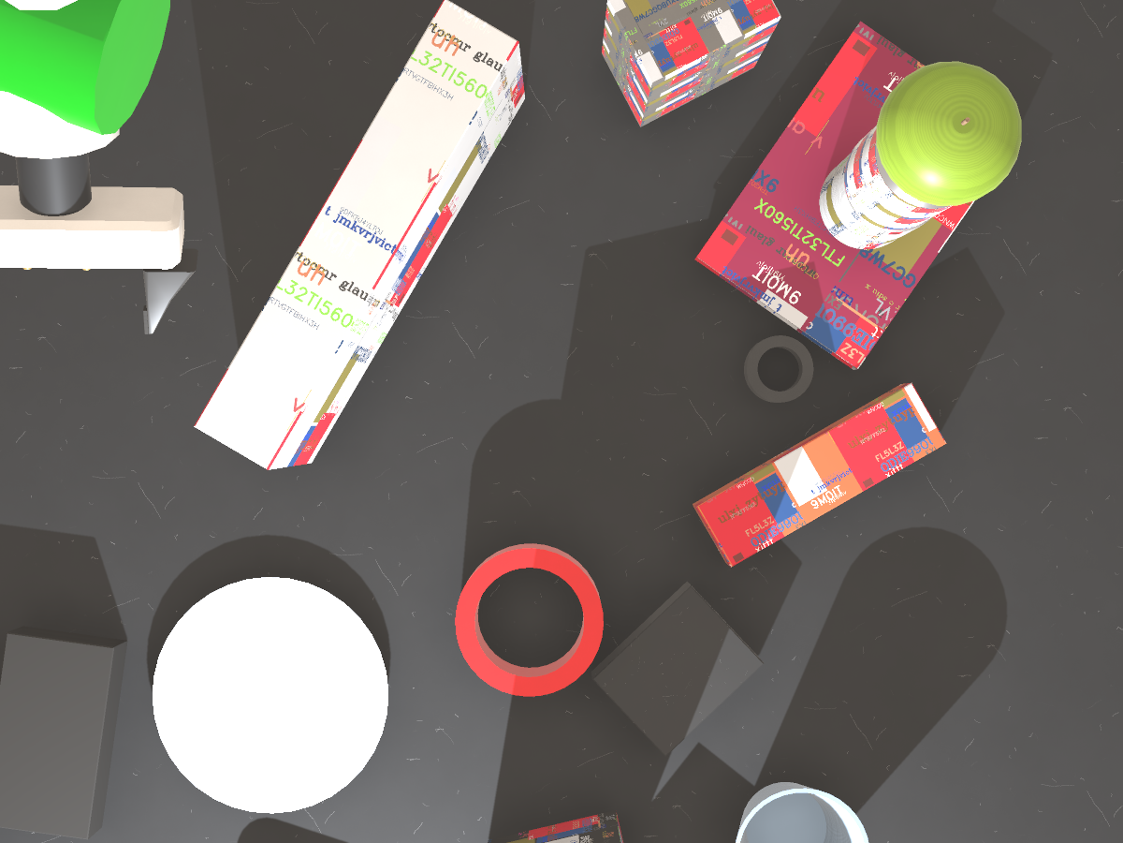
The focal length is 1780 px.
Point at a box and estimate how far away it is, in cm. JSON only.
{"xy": [819, 473], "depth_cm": 124.3}
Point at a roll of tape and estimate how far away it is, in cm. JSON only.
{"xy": [523, 675], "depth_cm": 124.0}
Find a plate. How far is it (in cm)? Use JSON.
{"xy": [270, 695], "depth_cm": 127.9}
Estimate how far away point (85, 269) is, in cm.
105.2
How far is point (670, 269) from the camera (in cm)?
128.4
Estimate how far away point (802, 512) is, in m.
1.243
